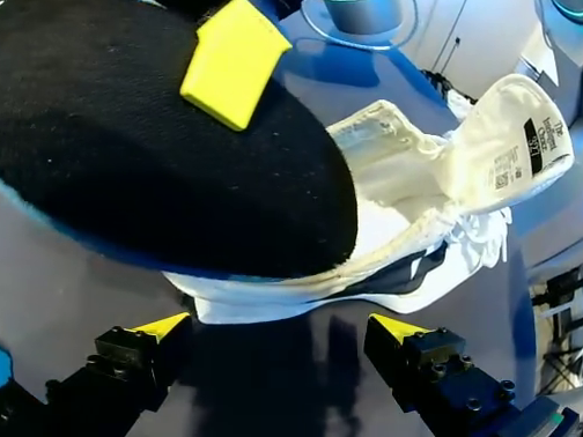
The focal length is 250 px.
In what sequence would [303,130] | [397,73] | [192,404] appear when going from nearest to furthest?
[303,130], [192,404], [397,73]

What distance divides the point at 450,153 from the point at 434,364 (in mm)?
116

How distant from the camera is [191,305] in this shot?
6.36 inches

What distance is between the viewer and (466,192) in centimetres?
11.9

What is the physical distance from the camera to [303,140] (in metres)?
0.093

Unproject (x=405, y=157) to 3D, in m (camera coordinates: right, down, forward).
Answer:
(0.067, -0.036, 0.129)

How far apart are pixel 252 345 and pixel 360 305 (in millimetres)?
87

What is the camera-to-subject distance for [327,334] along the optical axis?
0.539 ft

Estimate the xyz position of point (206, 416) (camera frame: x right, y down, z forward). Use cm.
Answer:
(-5.9, 14.2, 12.4)

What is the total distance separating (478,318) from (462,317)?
0.027 m

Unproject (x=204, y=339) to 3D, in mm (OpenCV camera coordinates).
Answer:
(-62, 86, 152)

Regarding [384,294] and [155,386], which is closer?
[155,386]

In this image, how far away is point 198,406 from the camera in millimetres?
127

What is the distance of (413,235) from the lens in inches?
3.29

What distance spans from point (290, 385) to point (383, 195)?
0.154m

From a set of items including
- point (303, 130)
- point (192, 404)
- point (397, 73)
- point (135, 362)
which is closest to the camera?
point (135, 362)

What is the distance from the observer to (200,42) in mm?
55

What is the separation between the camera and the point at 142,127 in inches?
1.58

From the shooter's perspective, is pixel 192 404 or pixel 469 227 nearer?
pixel 469 227

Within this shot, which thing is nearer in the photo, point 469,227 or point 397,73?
point 469,227

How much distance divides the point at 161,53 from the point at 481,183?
159 mm

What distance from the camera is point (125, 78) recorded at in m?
0.038

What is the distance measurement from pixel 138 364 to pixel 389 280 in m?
0.124
